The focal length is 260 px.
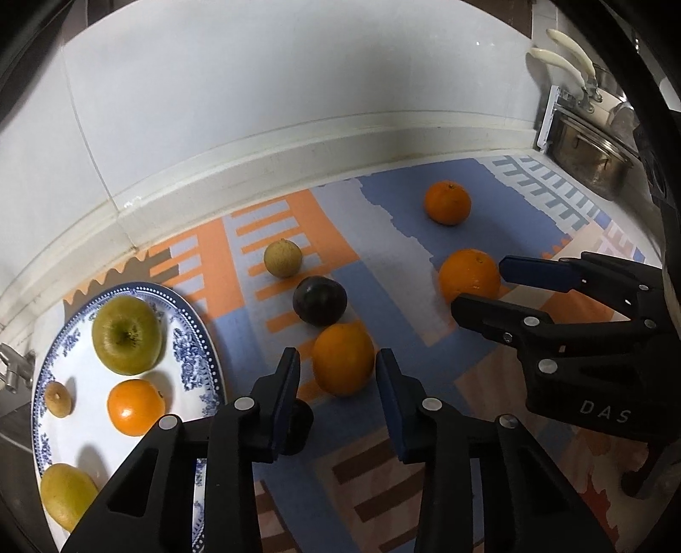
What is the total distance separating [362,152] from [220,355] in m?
0.249

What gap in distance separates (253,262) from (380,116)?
0.221 m

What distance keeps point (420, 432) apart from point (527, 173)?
1.342ft

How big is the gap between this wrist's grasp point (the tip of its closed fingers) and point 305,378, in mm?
22

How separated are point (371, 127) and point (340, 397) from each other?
0.892ft

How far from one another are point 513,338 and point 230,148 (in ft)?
0.867

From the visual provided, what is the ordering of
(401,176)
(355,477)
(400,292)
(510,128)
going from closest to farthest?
(355,477) → (400,292) → (401,176) → (510,128)

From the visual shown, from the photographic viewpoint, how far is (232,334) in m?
0.151

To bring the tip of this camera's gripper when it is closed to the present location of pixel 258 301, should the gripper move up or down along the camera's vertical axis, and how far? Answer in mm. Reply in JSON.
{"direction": "up", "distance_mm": 26}

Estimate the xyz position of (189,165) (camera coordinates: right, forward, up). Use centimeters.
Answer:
(-14.2, 20.1, 11.8)

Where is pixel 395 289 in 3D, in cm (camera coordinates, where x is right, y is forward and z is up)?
(3.8, 16.9, 0.0)

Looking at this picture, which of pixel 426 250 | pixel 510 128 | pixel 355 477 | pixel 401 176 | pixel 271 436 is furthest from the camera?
pixel 510 128

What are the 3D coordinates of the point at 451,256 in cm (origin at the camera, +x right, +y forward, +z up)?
(7.0, 14.9, 2.0)

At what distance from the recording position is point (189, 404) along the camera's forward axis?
0.115 m

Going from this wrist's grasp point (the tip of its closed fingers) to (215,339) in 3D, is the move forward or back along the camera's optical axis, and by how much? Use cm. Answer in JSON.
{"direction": "forward", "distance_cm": 1.9}

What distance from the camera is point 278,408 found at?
3.11 inches

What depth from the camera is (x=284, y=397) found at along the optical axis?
8.6cm

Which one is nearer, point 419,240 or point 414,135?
point 419,240

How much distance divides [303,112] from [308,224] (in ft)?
0.408

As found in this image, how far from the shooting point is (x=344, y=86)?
0.690 ft

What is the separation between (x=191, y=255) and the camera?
0.196 m

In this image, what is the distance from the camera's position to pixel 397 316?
0.511 feet

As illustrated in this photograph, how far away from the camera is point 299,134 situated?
23.1 cm

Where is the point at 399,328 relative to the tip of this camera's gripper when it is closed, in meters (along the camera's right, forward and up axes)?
(0.037, 0.020, 0.011)

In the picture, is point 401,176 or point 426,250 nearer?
point 426,250

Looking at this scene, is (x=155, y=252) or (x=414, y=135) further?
(x=414, y=135)

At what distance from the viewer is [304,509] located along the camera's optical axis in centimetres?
9.0
